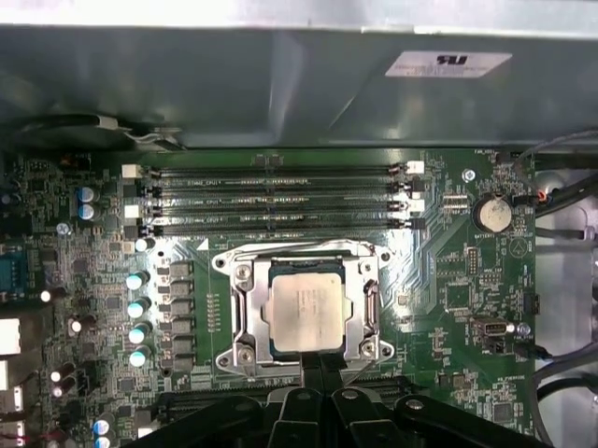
I'd like the distance from the camera to the cpu at pixel 306,313.
A) 8.0 in
B) 5.0 in
C) 12.9 in
D) 20.7 in
Answer:
A)
Estimate how far from the lens the point at 292,132 is.
A) 7.0 in
B) 31.3 in
C) 14.8 in
Answer:
A)
The point at 582,35 — depth?
A) 6.6 in
B) 4.1 in
C) 1.6 in
D) 2.5 in
Answer:
D)
For this image, is the camera closer to the point at 250,83 or not, when compared with the point at 312,335?
A) No
B) Yes
Answer:
B)
For this image, determine the depth of the point at 228,279.
A) 8.1 in
B) 3.7 in
Answer:
A)
How far away does the point at 99,351 sit from the point where this was shot?
A) 7.9 in
B) 4.0 in
C) 2.0 in
D) 15.6 in
Answer:
A)
i need the depth for the point at 100,308
A) 7.9 in
B) 5.3 in
C) 2.4 in
D) 3.5 in
Answer:
A)
